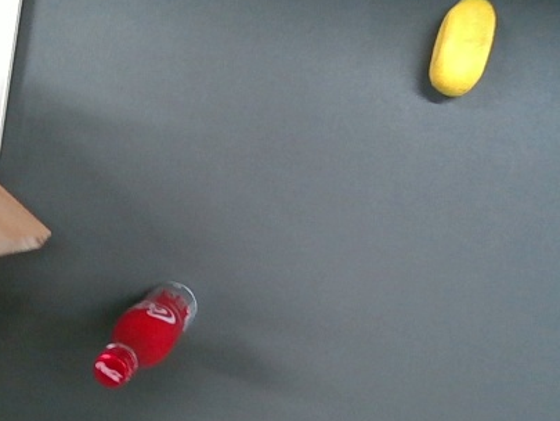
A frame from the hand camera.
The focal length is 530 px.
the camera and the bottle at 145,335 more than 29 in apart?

No

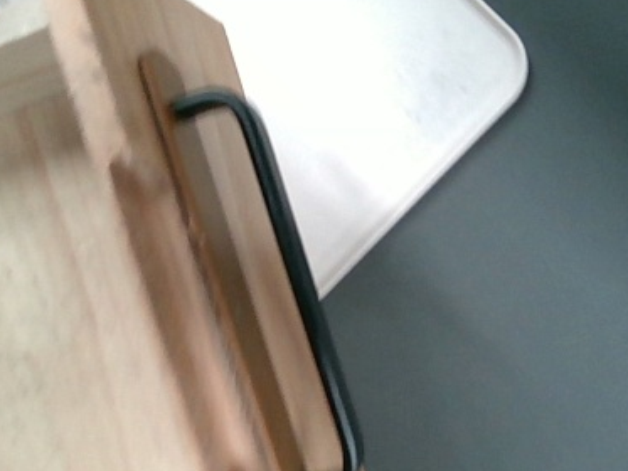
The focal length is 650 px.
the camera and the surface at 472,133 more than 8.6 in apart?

Yes

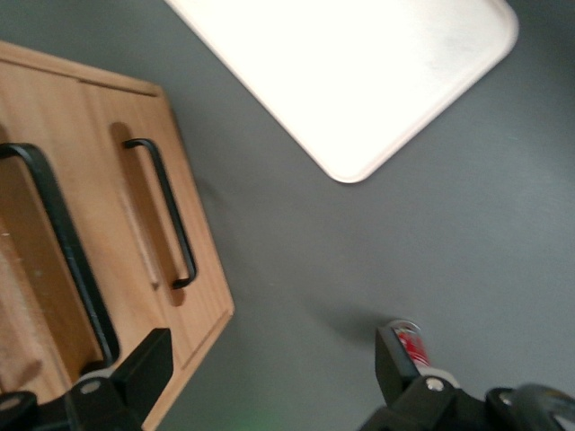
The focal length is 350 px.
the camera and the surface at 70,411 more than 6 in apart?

No

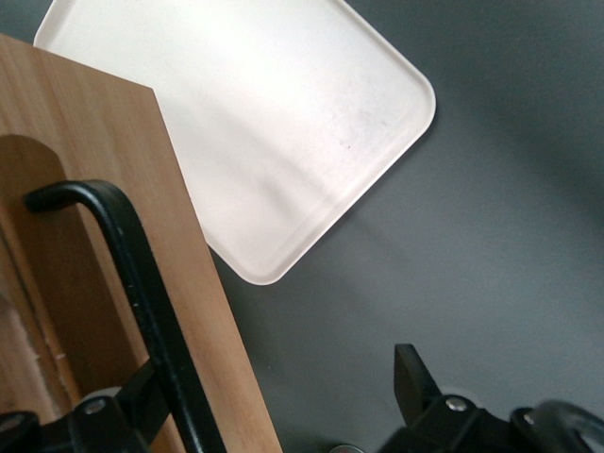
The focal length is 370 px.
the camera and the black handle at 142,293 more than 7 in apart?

No

